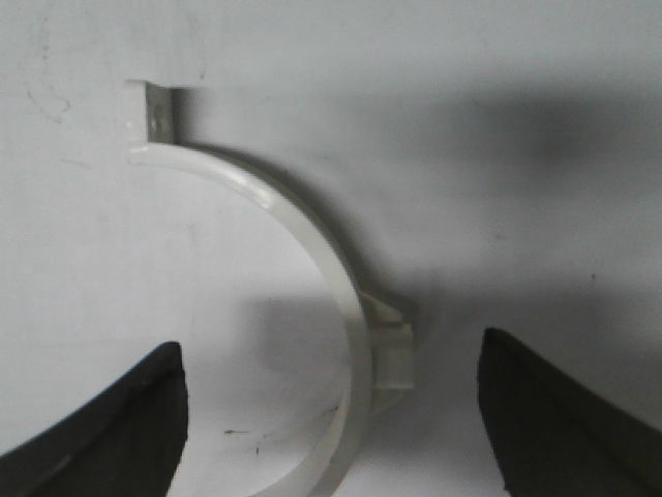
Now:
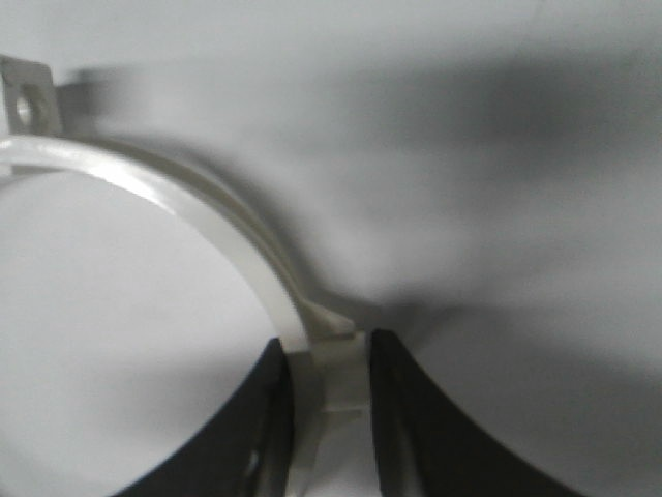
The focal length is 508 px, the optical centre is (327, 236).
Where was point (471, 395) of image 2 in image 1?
out of view
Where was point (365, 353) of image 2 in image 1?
on the gripper
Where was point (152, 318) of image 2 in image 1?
out of view
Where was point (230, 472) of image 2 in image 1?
on the gripper
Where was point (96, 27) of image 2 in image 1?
out of view
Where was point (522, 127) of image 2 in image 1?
out of view
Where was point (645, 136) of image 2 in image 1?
out of view
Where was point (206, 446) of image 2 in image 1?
on the gripper
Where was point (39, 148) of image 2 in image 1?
moved
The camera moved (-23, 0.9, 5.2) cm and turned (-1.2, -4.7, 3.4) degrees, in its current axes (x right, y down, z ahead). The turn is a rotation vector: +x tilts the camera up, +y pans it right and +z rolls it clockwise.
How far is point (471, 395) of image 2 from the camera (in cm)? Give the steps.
In image 1: out of view, so can't triangulate
Estimated depth ≈ 13.0 cm
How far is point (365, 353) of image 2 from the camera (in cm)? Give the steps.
In image 1: it moves with the camera, so can't triangulate
Estimated depth ≈ 11.1 cm
